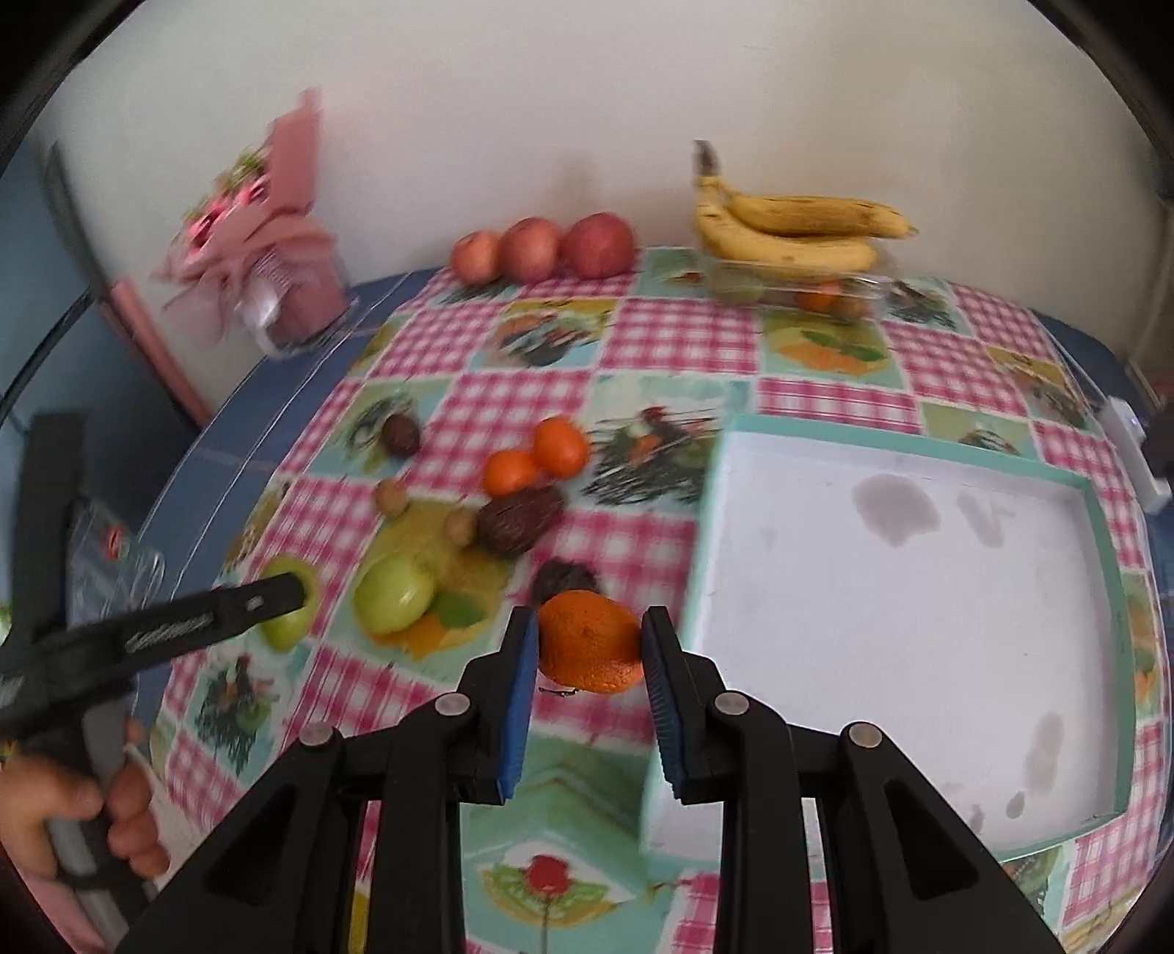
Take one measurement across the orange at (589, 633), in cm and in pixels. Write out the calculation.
True size: about 2.9 cm
Edges: (588, 590), (591, 692)
Apparent size = sqrt((591 - 588)^2 + (692 - 590)^2) = 102 px
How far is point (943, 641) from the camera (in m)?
0.171
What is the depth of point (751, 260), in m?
0.308
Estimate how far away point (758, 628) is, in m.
0.203
